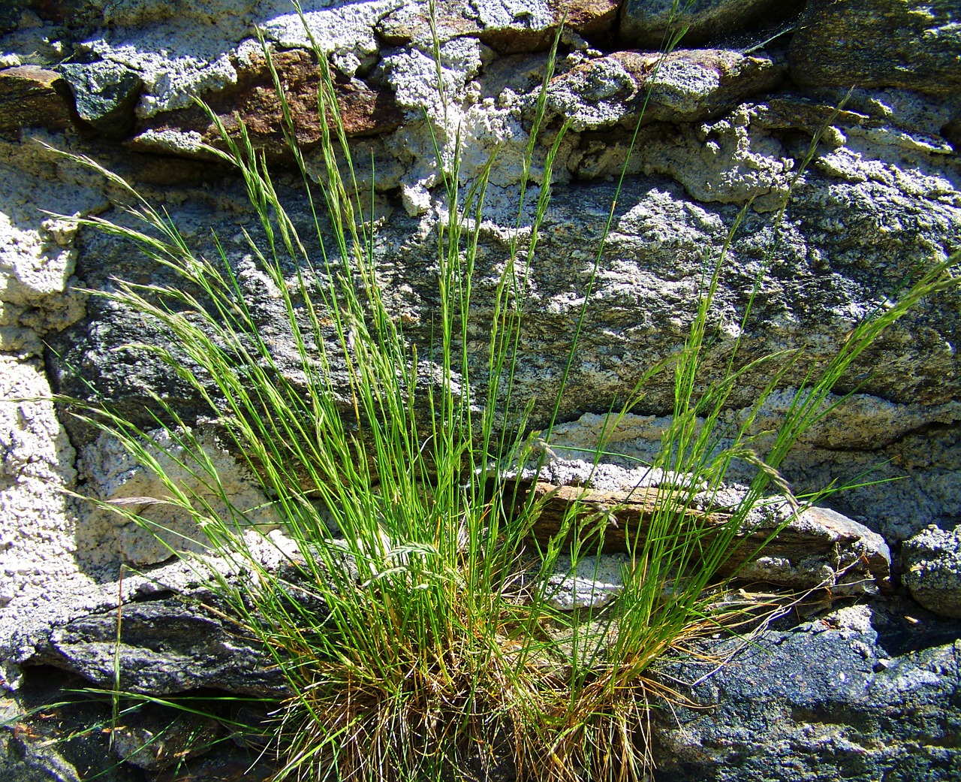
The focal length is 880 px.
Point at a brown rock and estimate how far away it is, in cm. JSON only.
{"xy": [268, 112], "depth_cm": 57.1}
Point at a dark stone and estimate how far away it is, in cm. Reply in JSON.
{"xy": [161, 650], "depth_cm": 52.2}
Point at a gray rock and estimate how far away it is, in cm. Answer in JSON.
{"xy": [664, 84], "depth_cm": 55.3}
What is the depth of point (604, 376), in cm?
56.4
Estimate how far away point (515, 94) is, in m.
0.581
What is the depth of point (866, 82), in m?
0.552
